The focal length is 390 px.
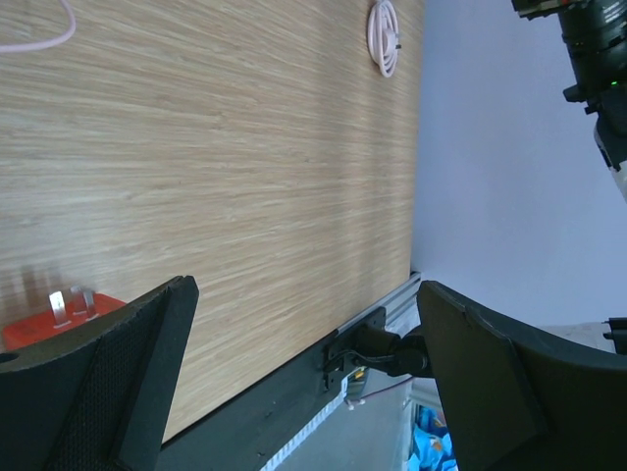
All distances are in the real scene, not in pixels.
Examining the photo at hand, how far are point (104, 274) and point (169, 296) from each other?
18.5 cm

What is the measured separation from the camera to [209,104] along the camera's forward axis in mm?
335

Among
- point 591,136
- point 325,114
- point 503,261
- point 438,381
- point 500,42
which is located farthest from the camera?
point 503,261

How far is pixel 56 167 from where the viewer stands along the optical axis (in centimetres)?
24.1

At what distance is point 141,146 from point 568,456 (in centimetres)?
30.0

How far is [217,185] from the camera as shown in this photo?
0.35 metres

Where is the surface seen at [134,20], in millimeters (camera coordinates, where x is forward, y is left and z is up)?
(272, 127, 153)

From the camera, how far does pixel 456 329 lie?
4.26 inches

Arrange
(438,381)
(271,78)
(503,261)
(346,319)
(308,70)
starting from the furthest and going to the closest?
(503,261)
(346,319)
(308,70)
(271,78)
(438,381)

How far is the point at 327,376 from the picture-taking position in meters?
0.55

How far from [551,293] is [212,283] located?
26.41 inches

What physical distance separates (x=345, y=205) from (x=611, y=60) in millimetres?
336

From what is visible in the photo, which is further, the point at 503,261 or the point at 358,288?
the point at 503,261

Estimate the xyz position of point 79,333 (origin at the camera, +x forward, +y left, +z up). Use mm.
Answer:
(88, 54, -23)

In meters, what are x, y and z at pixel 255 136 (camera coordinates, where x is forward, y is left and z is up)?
(0.388, 0.058, 0.099)

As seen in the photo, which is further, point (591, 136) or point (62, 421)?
point (591, 136)

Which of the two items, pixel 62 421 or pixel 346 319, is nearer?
pixel 62 421

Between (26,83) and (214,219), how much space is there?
169 millimetres

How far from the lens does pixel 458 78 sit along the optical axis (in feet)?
2.45

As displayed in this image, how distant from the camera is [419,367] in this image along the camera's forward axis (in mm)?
524

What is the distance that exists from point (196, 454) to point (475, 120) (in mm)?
718

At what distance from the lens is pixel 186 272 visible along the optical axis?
33.5cm

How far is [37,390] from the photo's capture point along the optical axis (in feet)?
0.21
